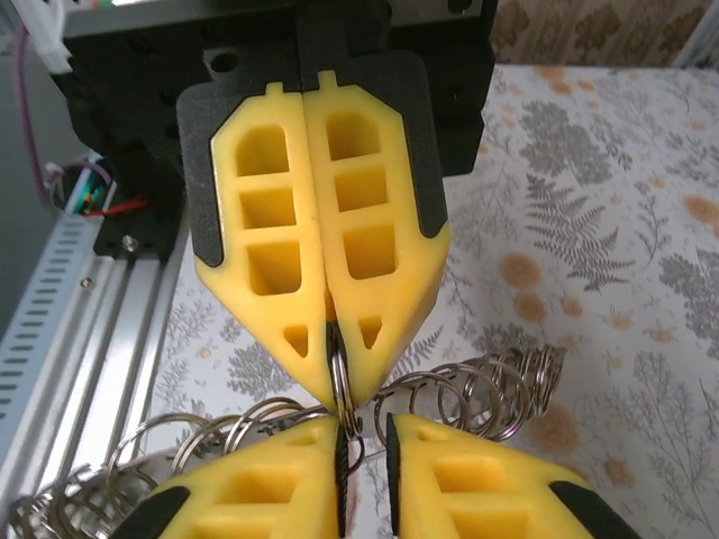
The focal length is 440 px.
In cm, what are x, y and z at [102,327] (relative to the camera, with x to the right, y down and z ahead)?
(-22.2, 5.0, 37.1)

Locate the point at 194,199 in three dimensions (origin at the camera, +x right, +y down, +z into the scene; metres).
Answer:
(-0.033, -0.014, 0.087)

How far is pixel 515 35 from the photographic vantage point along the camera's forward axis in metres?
0.670

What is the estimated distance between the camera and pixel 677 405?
0.350 metres

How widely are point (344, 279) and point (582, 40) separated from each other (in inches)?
30.63

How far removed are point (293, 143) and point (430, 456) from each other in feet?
0.207

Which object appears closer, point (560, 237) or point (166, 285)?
point (166, 285)

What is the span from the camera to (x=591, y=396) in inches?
13.83

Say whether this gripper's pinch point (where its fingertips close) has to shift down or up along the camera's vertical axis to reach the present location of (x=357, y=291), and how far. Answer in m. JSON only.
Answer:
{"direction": "up", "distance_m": 0.031}

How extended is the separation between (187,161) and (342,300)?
42mm

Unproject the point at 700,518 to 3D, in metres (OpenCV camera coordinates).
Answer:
(0.237, 0.175, 0.305)

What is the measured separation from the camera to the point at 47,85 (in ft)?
1.822

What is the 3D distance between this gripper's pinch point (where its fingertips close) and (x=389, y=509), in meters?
0.245

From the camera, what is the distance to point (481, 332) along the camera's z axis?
1.249ft

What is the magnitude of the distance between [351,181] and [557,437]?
12.66 inches

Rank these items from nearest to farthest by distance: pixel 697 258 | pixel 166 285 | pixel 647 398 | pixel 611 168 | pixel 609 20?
pixel 647 398 < pixel 166 285 < pixel 697 258 < pixel 611 168 < pixel 609 20

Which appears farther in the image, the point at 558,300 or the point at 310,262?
the point at 558,300

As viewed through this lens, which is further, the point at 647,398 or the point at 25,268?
the point at 25,268

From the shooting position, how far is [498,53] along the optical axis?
692 millimetres

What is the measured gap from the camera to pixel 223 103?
90 millimetres

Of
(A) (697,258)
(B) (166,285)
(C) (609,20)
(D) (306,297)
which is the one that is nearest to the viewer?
(D) (306,297)

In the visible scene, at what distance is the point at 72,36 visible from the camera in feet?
0.306

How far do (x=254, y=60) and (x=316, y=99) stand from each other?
1.9 centimetres

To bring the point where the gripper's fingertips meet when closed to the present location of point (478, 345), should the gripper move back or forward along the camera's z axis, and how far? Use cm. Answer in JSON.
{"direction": "forward", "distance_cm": 28.0}

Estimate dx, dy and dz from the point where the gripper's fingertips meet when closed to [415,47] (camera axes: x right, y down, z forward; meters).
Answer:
(0.013, -0.094, 0.021)

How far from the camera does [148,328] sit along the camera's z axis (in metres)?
0.373
